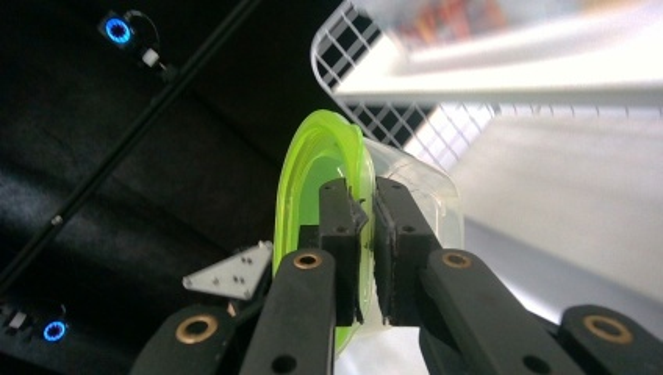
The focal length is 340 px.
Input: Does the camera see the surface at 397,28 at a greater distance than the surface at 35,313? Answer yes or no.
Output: no
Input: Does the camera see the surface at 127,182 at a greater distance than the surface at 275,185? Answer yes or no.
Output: no
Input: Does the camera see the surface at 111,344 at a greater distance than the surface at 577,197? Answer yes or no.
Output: yes
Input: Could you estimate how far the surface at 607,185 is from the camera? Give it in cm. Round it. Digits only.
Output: 29
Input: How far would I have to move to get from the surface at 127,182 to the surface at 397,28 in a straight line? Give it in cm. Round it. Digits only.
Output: 113
